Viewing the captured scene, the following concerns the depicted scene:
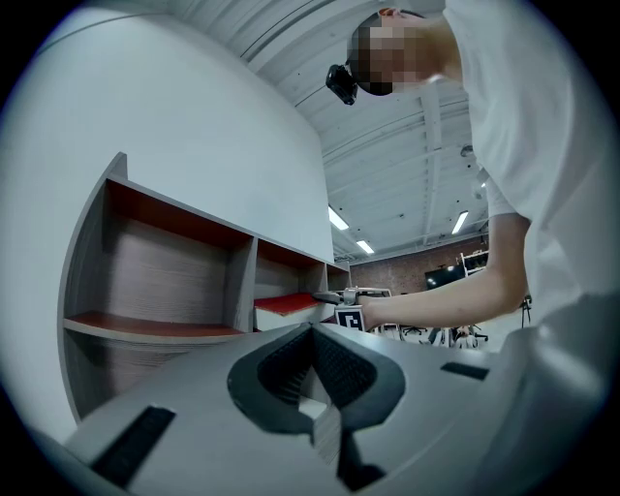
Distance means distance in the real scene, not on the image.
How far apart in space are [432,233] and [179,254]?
5.178m

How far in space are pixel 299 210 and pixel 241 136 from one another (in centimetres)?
45.8

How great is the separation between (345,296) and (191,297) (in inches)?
13.80

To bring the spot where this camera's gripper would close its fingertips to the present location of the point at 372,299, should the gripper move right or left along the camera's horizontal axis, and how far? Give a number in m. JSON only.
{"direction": "right", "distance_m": 0.120}

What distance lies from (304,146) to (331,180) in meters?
1.280

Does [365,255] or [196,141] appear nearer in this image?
[196,141]

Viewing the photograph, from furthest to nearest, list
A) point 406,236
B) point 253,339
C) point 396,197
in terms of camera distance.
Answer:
point 406,236 → point 396,197 → point 253,339

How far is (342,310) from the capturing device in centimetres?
24.2

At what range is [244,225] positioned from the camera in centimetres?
45.9

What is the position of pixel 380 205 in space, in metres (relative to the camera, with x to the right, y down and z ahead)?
(1.502, -0.906, 2.806)

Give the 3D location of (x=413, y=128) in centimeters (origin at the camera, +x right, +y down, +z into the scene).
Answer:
(132.1, -152.6, 128.4)

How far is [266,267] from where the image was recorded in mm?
484

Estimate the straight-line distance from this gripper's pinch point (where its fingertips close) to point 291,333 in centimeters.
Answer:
2.7

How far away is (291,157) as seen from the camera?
0.826 metres

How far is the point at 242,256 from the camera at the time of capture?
12.71 inches

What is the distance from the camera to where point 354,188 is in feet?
7.833

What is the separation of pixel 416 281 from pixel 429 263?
2.437ft

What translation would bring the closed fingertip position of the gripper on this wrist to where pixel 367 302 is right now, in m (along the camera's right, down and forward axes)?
(0.109, 0.053, 0.157)

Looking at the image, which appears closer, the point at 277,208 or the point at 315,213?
the point at 277,208

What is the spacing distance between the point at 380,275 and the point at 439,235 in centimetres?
229.8

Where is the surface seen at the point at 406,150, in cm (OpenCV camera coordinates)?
(139.4, -140.4, 161.3)

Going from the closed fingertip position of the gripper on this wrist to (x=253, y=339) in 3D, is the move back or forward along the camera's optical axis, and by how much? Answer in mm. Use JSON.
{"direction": "back", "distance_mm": 29}

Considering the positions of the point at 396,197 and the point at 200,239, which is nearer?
the point at 200,239

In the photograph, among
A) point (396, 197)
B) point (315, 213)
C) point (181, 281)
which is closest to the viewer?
point (181, 281)

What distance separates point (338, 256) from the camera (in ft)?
16.399

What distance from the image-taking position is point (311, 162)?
1.065m

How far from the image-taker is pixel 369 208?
290.1 cm
